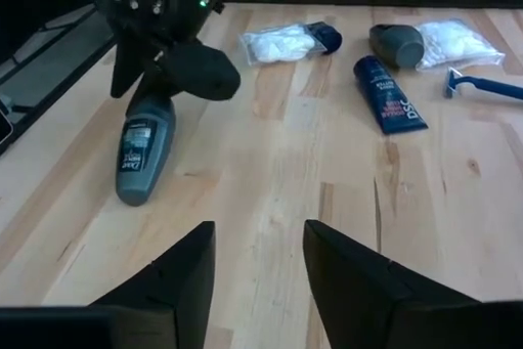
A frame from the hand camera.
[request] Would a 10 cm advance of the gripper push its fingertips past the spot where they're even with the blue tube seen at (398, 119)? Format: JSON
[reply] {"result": false}
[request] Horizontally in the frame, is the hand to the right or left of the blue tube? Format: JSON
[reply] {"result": "left"}
